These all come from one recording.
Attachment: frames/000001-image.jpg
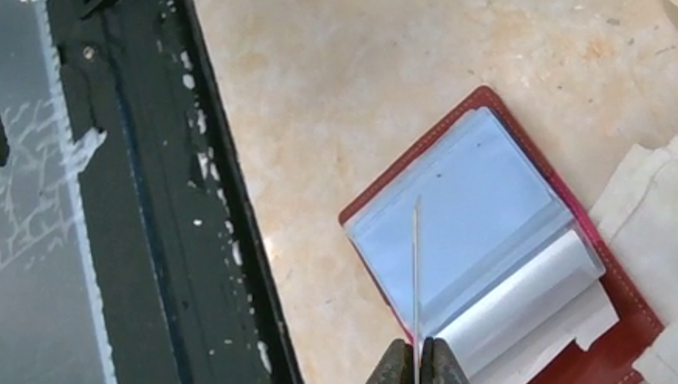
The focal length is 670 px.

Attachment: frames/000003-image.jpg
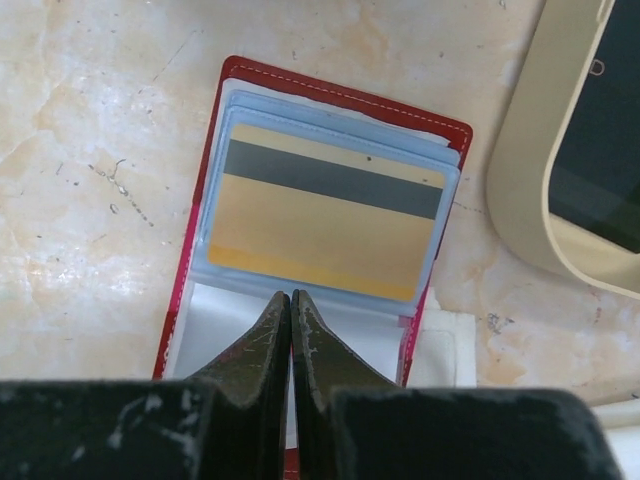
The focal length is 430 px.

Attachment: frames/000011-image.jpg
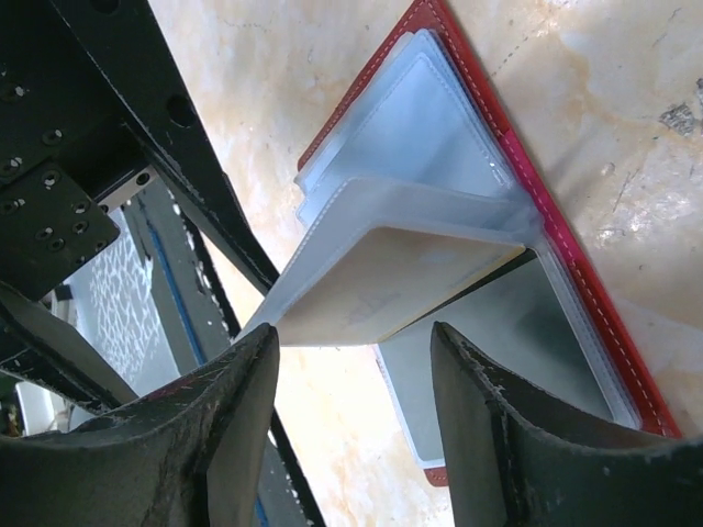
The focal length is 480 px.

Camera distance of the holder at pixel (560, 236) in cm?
13.5 cm.

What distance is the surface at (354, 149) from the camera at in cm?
18.9 cm.

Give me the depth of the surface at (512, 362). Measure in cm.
14.8 cm.

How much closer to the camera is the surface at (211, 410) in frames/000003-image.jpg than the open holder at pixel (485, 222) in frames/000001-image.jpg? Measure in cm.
26.8 cm.

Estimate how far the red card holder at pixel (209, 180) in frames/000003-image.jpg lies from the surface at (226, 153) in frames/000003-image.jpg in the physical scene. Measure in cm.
1.2 cm.

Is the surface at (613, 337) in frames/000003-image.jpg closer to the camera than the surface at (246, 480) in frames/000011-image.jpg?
No.

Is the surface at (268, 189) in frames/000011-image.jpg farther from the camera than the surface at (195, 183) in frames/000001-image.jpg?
No.

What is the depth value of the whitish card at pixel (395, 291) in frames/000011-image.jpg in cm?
14.9 cm.

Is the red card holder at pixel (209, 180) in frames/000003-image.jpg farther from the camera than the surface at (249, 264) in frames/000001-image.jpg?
No.

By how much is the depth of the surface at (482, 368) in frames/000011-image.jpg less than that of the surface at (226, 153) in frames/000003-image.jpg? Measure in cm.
5.6 cm.

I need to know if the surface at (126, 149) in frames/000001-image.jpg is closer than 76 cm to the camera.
Yes.

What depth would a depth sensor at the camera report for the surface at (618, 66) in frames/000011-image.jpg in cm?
11.9 cm.

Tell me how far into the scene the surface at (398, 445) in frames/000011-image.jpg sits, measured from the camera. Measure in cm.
21.4 cm.

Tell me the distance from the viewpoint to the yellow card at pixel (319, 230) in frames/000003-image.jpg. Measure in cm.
16.9 cm.

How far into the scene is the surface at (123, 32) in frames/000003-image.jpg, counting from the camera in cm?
15.5 cm.

